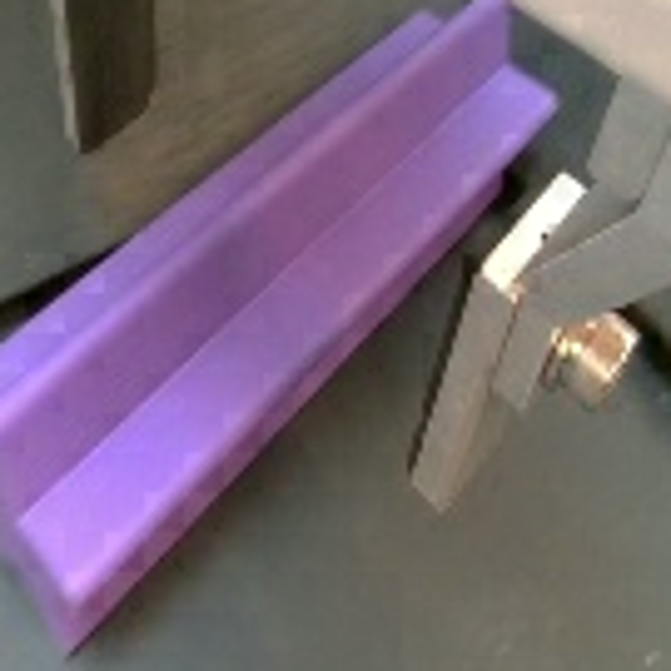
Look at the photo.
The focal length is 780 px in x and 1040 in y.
how much further back is the spot at pixel 459,91 compared to the spot at pixel 181,231
Answer in centimetres. Answer in JSON. Answer: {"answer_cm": 3.9}
When you look at this picture and think about how far things are from the camera, which would you say is nearer, the spot at pixel 161,375 or the spot at pixel 584,429? Answer in JSON. Answer: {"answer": "spot at pixel 161,375"}
Can you tell if the spot at pixel 598,509 is closer to the camera than the spot at pixel 603,246? Answer in JSON. Answer: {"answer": false}
Estimate the distance between the camera and the spot at pixel 360,449. Answer in centimetres. Answer in JSON. Answer: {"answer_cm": 17.4}
How far would I have to move to get from the spot at pixel 603,246 to the spot at pixel 181,231 in a straight line? Answer in centimetres. Answer in JSON. Answer: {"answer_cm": 8.5}
